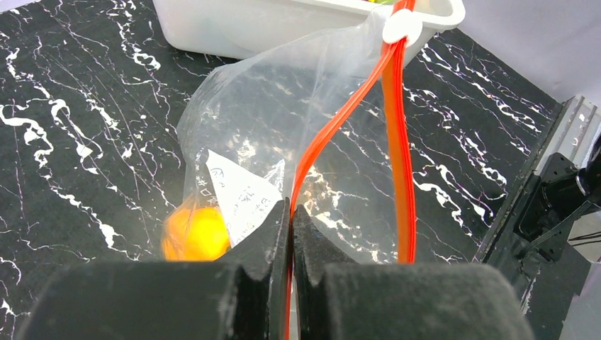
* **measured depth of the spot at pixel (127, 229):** 335 mm.
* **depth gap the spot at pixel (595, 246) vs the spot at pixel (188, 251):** 138 mm.
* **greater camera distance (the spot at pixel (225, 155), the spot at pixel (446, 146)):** The spot at pixel (446, 146).
